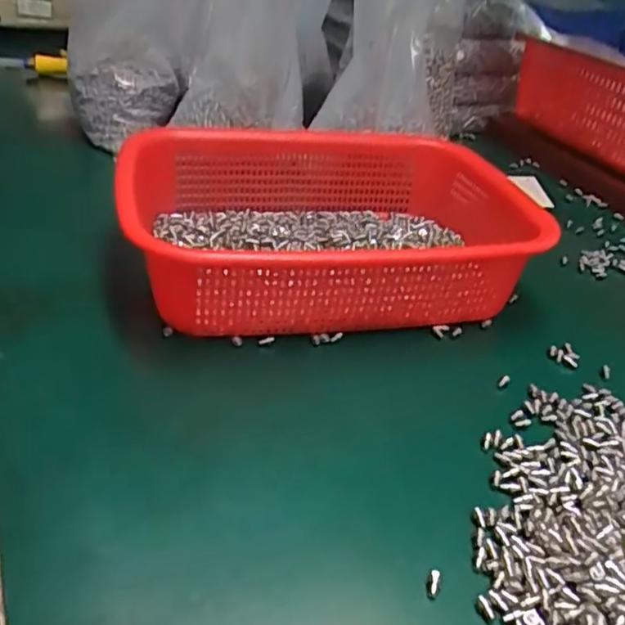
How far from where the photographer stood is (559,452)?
33.8 cm

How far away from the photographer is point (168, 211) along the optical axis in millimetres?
502

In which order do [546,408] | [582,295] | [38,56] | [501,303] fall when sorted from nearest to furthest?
[546,408], [501,303], [582,295], [38,56]

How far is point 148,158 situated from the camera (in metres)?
0.466

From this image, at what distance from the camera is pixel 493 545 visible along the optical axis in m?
0.284

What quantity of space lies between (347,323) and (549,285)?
196 mm

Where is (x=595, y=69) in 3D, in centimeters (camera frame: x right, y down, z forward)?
(29.4, -25.3, 64.7)

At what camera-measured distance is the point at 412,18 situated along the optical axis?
0.534m

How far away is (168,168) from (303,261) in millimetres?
188

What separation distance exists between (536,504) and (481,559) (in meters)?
0.049

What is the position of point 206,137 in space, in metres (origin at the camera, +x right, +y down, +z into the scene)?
(-0.086, -0.142, 0.504)

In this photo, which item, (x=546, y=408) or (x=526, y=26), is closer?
(x=546, y=408)

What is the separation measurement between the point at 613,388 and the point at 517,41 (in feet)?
1.686

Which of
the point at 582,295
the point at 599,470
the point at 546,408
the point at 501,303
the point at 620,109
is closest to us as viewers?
the point at 599,470

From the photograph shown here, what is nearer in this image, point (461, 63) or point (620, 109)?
point (620, 109)

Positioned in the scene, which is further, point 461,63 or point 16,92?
point 16,92

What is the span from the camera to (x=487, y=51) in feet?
2.418

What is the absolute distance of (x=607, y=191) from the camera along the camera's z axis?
655mm

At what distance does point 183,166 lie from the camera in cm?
49.3

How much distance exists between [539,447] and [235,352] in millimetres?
188

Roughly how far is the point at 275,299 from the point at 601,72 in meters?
0.483

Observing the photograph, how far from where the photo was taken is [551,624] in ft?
0.823

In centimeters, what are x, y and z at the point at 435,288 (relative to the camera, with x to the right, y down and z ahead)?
(8.0, -1.6, 40.2)
